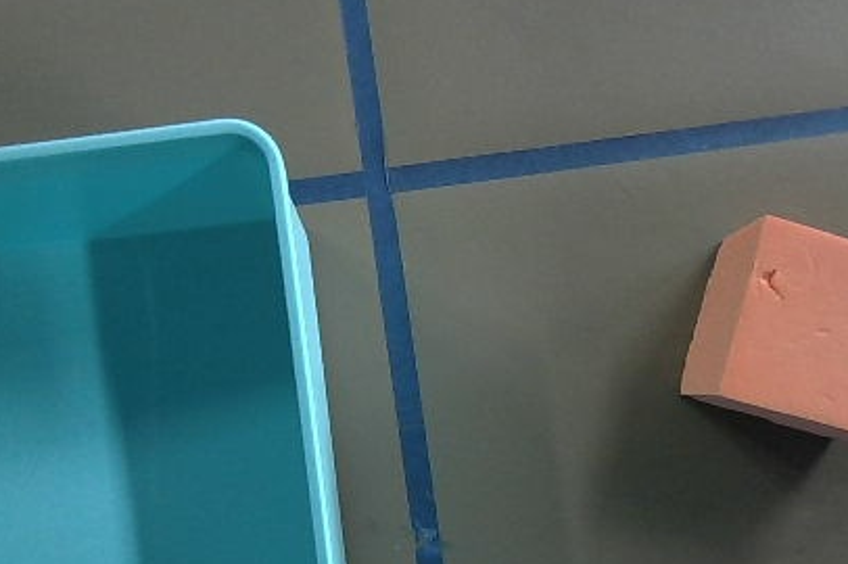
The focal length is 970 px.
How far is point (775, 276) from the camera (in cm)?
31.4
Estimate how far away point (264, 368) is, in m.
0.362
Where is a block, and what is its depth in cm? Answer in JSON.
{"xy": [815, 322], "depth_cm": 31.3}
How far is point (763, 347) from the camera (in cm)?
31.2
